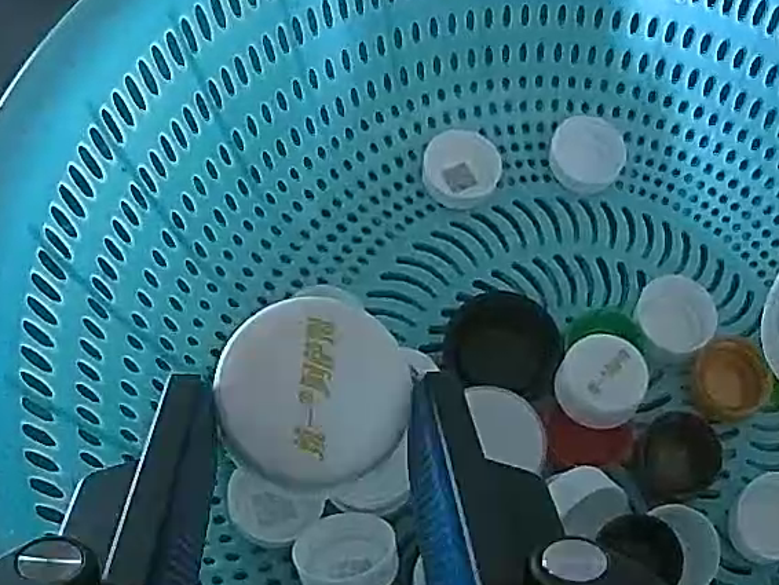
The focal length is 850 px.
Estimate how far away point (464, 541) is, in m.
0.09
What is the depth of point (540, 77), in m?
0.34
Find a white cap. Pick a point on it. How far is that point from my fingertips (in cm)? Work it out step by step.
Where the fingertips would meet: at (300, 410), depth ~ 13.1 cm
White cap: at (311, 379), depth ~ 12.1 cm
Forward = object depth - fingertip depth = 12.1 - 13.1 = -1.0 cm
Right of the fingertips ~ 0.2 cm
Down from the fingertips ~ -0.7 cm
Distance = sqrt(forward**2 + right**2 + down**2) = sqrt((-1.0)**2 + 0.2**2 + (-0.7)**2) = 1.2 cm
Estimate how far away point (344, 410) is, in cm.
11.9
